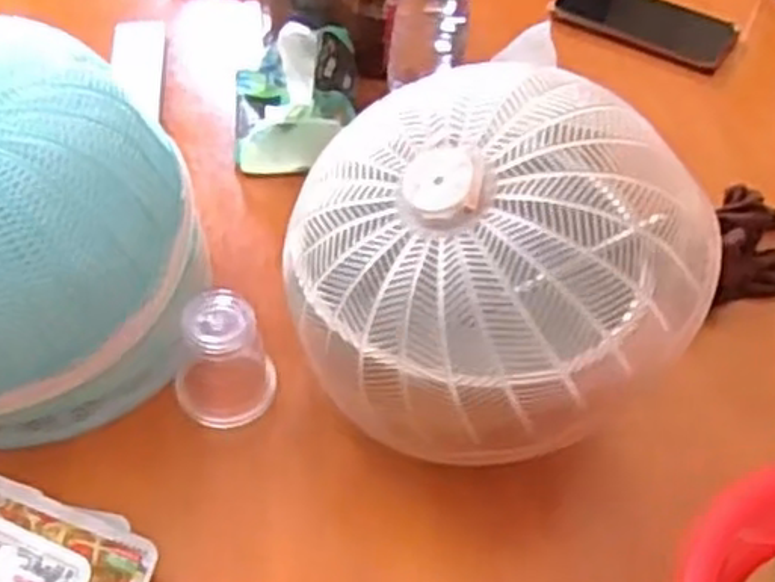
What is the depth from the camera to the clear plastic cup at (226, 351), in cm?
62.4
